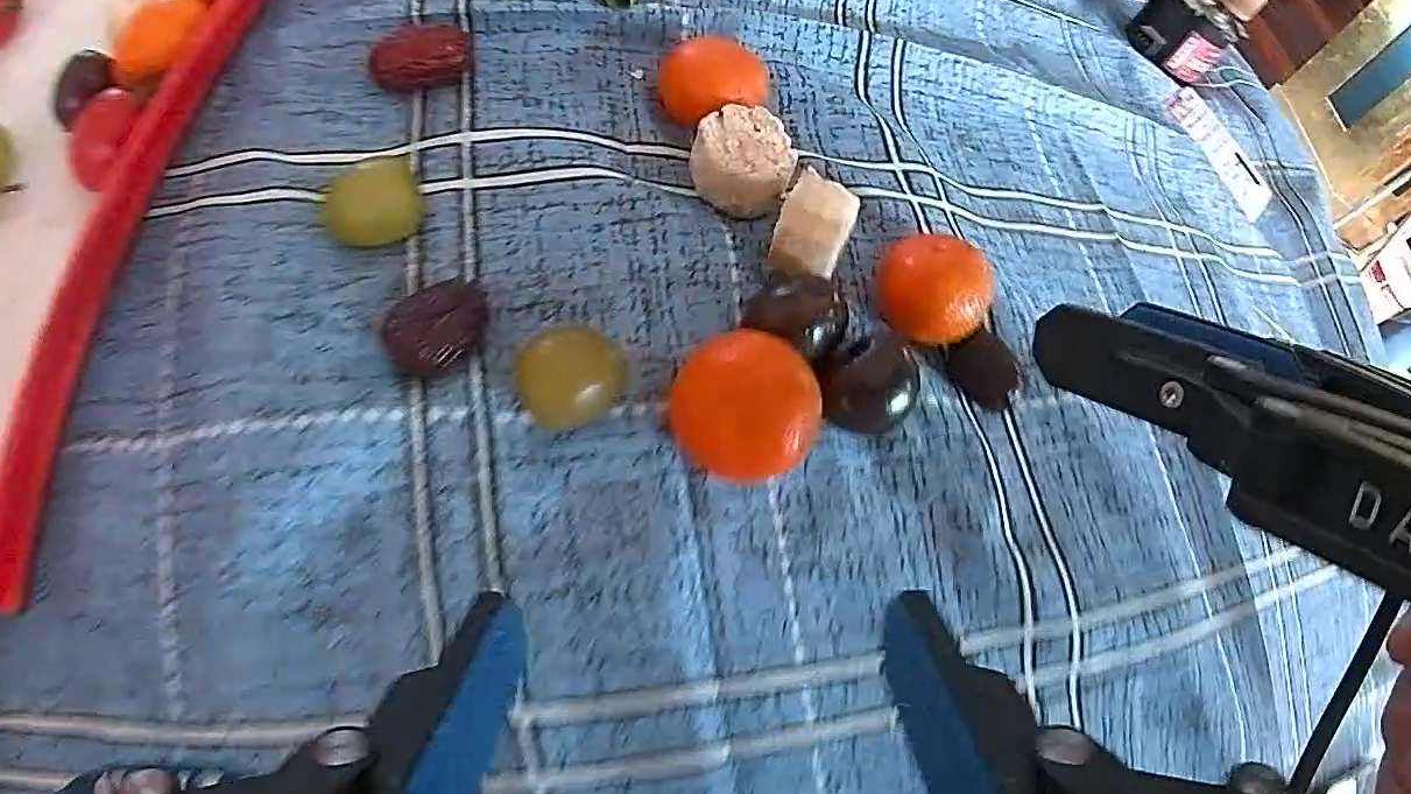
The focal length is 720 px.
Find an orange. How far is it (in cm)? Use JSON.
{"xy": [746, 397], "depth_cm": 15.6}
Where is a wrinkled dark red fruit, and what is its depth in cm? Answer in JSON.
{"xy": [429, 329], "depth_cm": 15.7}
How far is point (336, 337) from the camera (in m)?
0.160
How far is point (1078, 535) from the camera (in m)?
0.195
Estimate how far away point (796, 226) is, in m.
0.181
